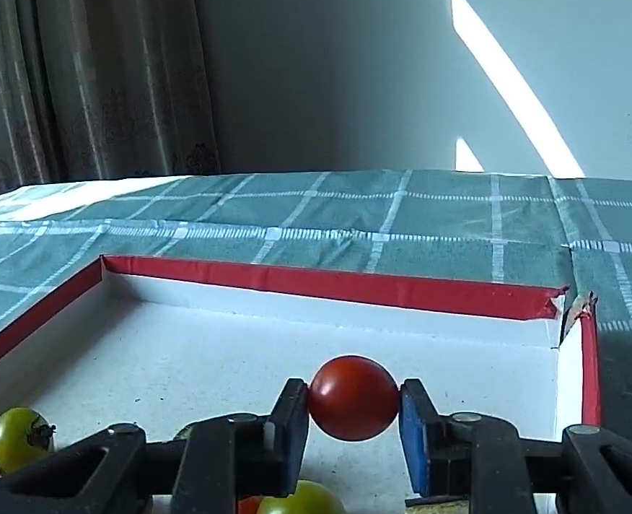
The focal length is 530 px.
- Checking: how far is the surface at x=332, y=204 from my camera right now? Use m.
- I'd estimate 0.504 m.
- depth from camera for the surface at x=397, y=285
Use m.
- 0.298 m from the camera.
- How much further from the lens than the surface at x=135, y=394 is the surface at x=50, y=110? Use m.
- 0.695 m more distance.
